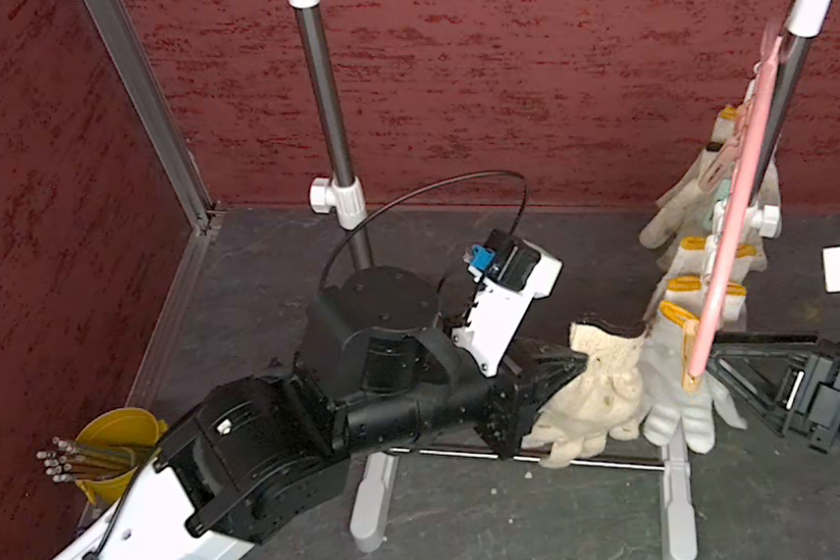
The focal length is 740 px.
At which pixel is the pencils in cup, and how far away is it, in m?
(64, 461), 0.754 m
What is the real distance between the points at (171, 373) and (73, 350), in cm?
13.6
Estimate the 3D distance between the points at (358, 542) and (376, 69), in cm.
63.7
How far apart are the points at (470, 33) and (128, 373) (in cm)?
68.4
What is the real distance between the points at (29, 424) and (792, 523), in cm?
91.5
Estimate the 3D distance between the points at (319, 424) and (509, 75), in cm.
73.1
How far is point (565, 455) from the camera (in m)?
0.674
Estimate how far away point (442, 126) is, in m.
1.126
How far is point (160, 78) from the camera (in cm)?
106.7
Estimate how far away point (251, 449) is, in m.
0.409
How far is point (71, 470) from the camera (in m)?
0.754
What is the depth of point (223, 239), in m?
1.205
